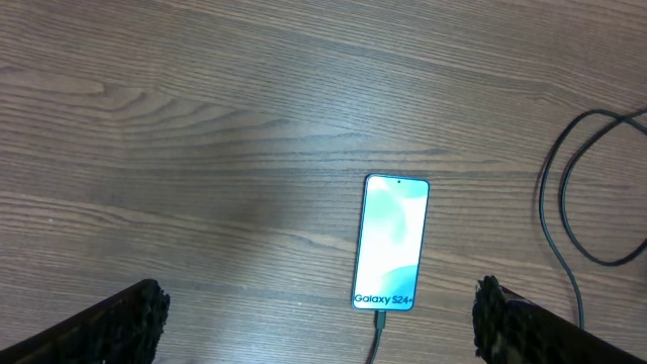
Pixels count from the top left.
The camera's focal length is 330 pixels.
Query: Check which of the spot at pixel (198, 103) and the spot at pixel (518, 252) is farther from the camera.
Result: spot at pixel (518, 252)
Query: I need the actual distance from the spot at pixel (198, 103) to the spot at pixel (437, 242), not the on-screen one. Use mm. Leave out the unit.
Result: 313
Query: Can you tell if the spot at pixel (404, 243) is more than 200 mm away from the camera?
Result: Yes
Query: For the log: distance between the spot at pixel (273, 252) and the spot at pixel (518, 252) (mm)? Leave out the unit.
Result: 306
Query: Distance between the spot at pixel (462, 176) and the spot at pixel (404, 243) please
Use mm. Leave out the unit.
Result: 106
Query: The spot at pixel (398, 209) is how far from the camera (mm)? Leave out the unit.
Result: 375
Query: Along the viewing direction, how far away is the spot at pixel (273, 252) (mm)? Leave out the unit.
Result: 369
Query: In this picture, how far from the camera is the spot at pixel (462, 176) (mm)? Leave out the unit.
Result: 392
